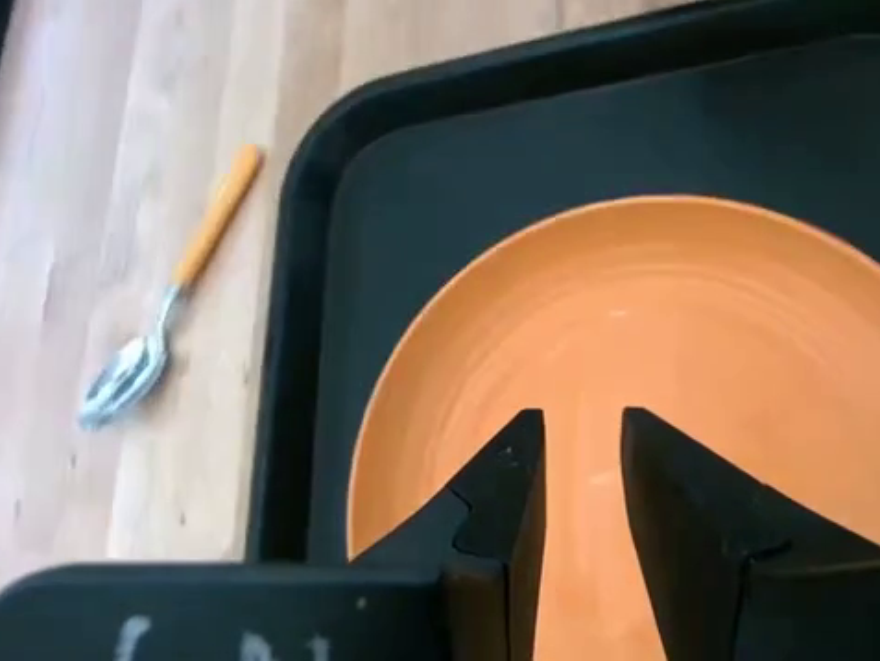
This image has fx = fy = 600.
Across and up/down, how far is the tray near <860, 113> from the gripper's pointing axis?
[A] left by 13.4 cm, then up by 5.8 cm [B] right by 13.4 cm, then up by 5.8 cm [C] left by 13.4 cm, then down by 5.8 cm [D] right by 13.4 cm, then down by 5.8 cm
[B] right by 13.4 cm, then up by 5.8 cm

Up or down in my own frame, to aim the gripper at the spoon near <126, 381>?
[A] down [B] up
[A] down

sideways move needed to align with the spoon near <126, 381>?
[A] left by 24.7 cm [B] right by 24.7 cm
[A] left by 24.7 cm

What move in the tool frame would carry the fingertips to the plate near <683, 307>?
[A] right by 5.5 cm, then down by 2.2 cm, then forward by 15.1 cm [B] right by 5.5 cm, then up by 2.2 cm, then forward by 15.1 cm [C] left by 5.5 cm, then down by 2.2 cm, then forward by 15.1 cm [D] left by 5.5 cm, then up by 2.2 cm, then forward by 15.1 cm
[A] right by 5.5 cm, then down by 2.2 cm, then forward by 15.1 cm

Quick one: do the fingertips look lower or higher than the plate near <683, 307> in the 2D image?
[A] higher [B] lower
[B] lower

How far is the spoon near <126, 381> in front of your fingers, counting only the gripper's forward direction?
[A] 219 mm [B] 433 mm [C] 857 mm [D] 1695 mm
[A] 219 mm

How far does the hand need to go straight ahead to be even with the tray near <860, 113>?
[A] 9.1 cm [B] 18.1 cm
[B] 18.1 cm

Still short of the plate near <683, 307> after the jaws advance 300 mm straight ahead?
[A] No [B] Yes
[A] No

